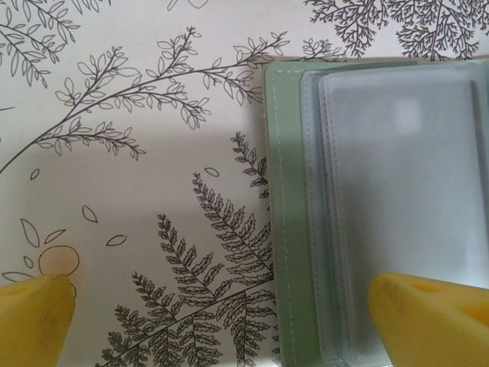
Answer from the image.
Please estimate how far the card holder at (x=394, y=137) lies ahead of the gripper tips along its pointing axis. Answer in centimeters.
3.2 centimeters

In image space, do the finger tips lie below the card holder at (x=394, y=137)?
yes

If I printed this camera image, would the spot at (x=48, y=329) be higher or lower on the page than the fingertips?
lower

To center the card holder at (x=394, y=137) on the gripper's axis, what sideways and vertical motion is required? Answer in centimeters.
right 5.4 centimeters, up 3.4 centimeters

